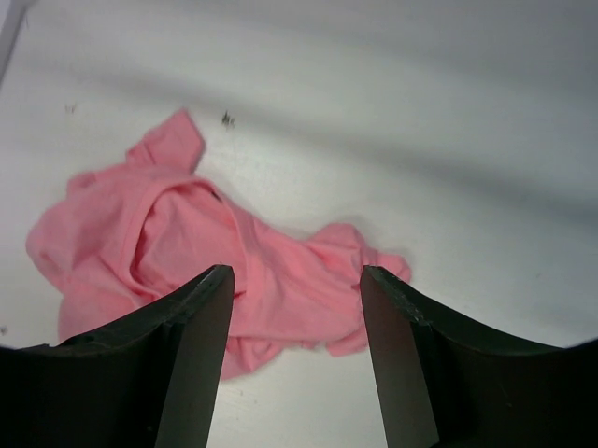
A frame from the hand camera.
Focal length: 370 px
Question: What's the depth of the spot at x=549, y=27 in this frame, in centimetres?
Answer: Looks like 40.8 centimetres.

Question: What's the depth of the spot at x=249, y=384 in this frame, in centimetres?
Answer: Looks like 39.6 centimetres.

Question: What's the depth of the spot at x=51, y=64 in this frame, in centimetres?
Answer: Looks like 45.1 centimetres.

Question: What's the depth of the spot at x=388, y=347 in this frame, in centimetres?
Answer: Looks like 10.5 centimetres.

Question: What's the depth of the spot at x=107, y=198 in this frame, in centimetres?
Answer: Looks like 39.0 centimetres.

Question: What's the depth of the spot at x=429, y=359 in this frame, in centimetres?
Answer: Looks like 7.3 centimetres.

